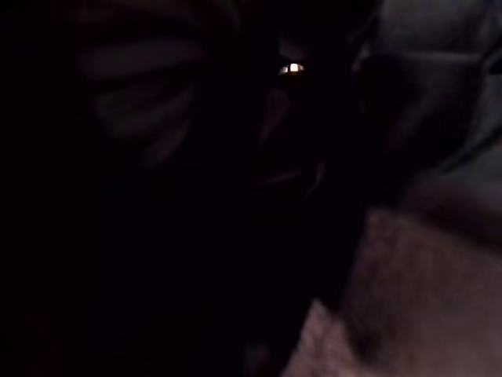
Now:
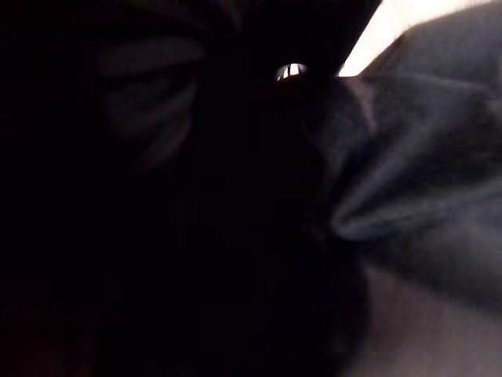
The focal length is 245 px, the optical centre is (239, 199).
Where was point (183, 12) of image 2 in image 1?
on the gripper
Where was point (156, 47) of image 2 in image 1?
on the gripper
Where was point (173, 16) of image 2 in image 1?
on the gripper
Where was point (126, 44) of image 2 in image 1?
on the gripper
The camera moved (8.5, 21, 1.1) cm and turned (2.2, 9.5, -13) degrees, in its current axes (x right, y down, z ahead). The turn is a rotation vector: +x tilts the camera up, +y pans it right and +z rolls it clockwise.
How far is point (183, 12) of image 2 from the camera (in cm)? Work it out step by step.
In image 1: it moves with the camera, so can't triangulate
Depth ≈ 6.5 cm
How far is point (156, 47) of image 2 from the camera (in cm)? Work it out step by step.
In image 1: it moves with the camera, so can't triangulate
Depth ≈ 6.7 cm
